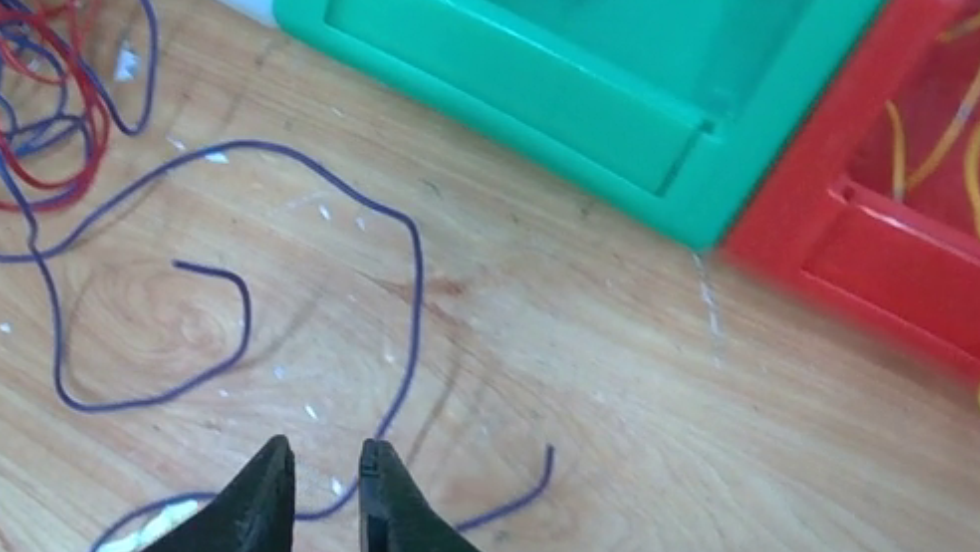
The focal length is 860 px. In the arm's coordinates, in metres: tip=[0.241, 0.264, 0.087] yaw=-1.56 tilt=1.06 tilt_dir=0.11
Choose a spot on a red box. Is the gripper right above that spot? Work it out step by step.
Red box: pixel (885, 260)
Spot straight below the gripper: (394, 479)
Gap right in the image ≈ 0.105 m
Gap up in the image ≈ 0.041 m
Image right, in the arm's axes = (cos(yaw), sin(yaw)) = (cos(-1.56), sin(-1.56)) = (0.011, -1.000)
Image up, in the arm's axes = (-sin(yaw), cos(yaw)) = (1.000, 0.011)
Move = gap right · image right + gap up · image up = 0.105 · (0.011, -1.000) + 0.041 · (1.000, 0.011) = (0.042, -0.105) m
Goal = tip + move = (0.241, 0.264) + (0.042, -0.105) = (0.283, 0.159) m
Distance to move = √(0.042² + (-0.105)²) = 0.113 m
Lined up (within 0.02 m)? 0.113 ≥ 0.02, so no
